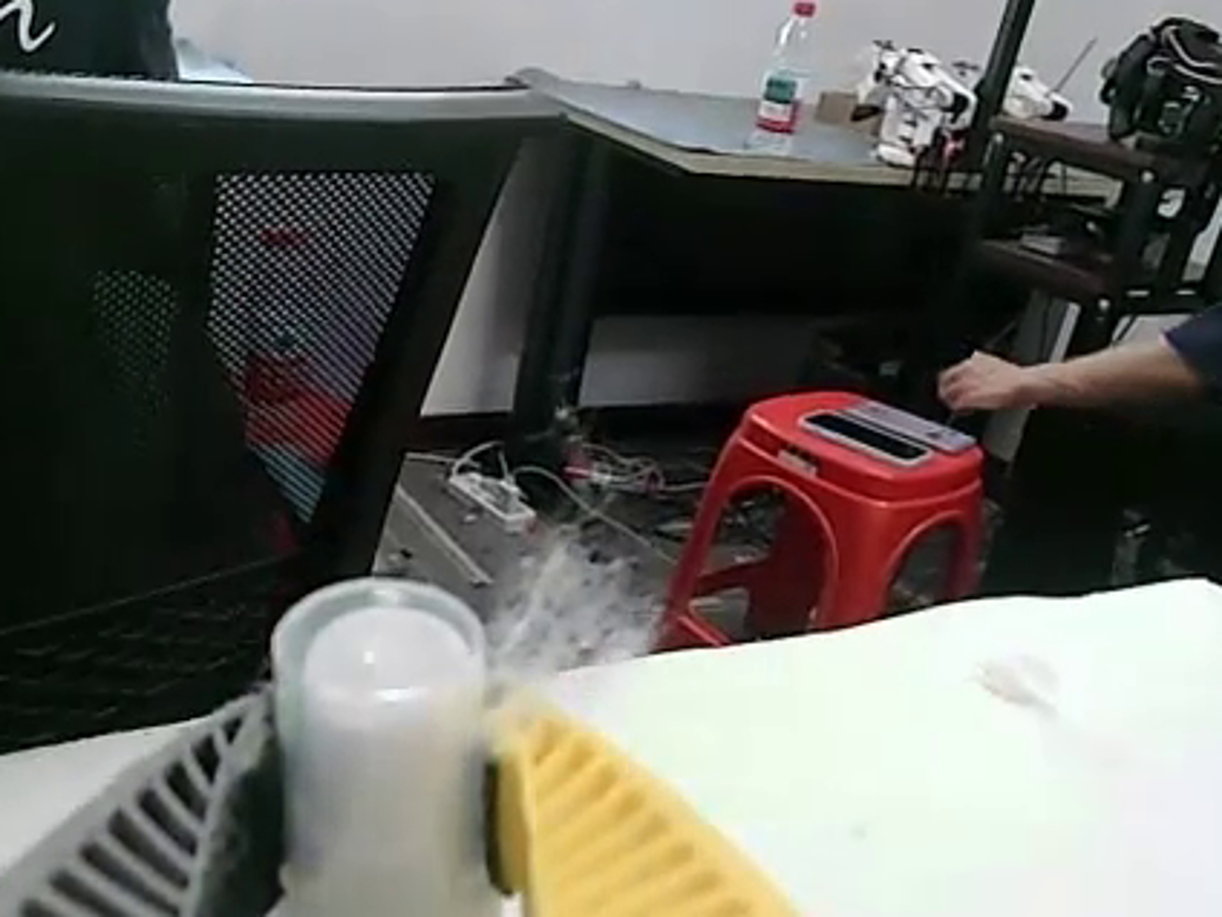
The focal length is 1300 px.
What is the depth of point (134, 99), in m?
0.456
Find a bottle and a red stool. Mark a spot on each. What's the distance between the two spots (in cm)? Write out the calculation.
Bottle: at (782, 87), depth ≈ 191.3 cm
Red stool: at (871, 477), depth ≈ 148.0 cm
Difference across the image ≈ 56.6 cm
Depth difference = 191.3 - 148.0 = 43.3 cm
Total distance = sqrt(difference across the image^2 + depth difference^2) = sqrt(56.6^2 + 43.3^2) = 71.3 cm
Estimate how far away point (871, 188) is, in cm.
211.3
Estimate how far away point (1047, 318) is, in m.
1.832
